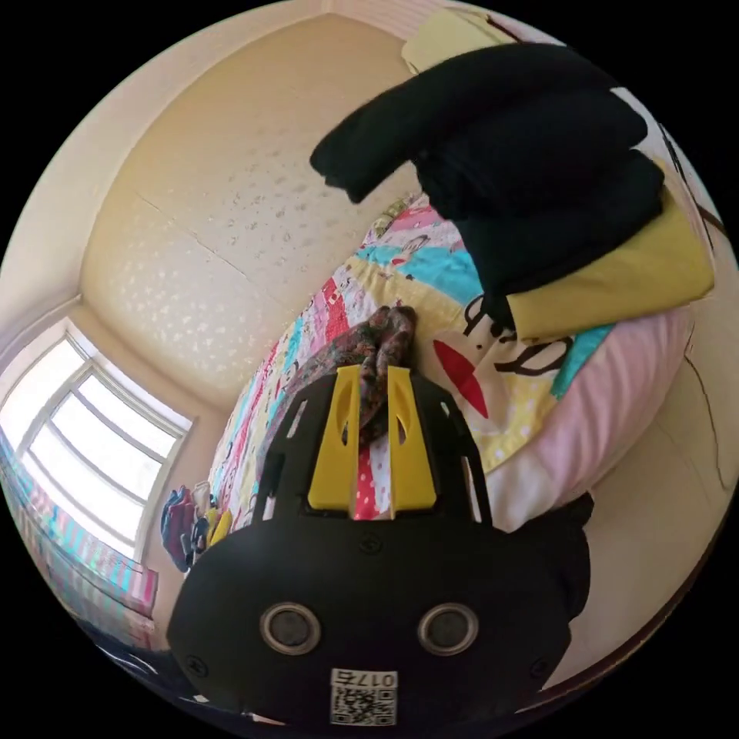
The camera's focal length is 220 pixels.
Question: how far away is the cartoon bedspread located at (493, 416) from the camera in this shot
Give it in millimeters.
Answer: 185

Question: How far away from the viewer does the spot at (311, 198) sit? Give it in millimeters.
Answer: 1277

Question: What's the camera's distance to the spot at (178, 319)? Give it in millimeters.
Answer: 1521

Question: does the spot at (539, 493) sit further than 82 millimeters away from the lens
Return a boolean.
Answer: true

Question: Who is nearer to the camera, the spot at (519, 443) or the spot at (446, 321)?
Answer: spot at (519, 443)

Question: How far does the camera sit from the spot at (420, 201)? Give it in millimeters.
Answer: 1064

